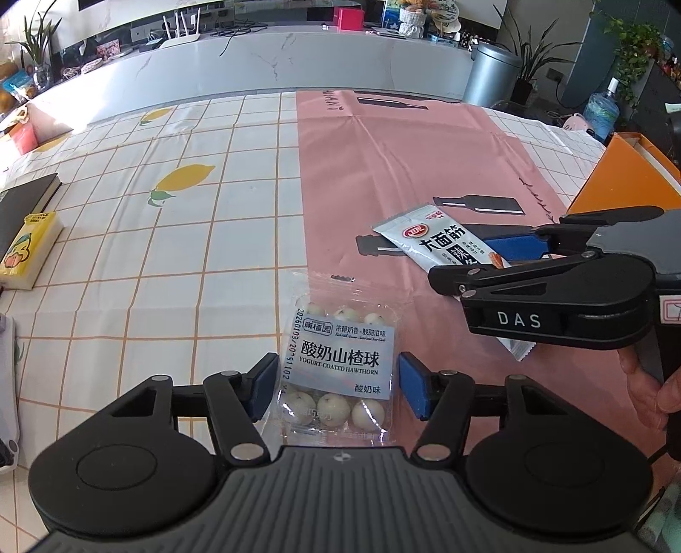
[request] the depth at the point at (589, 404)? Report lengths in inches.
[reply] It's 6.4 inches away.
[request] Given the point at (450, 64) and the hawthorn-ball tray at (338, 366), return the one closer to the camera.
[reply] Should be the hawthorn-ball tray at (338, 366).
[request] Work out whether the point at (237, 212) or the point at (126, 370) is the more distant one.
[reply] I'd go with the point at (237, 212).
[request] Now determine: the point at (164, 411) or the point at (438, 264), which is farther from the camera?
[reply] My answer is the point at (438, 264).
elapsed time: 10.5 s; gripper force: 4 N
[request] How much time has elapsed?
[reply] 10.5 seconds
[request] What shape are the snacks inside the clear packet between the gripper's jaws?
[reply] Round, like balls
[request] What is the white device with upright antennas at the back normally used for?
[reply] Providing a Wi-Fi connection
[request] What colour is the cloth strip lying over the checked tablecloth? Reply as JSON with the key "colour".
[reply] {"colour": "pink"}
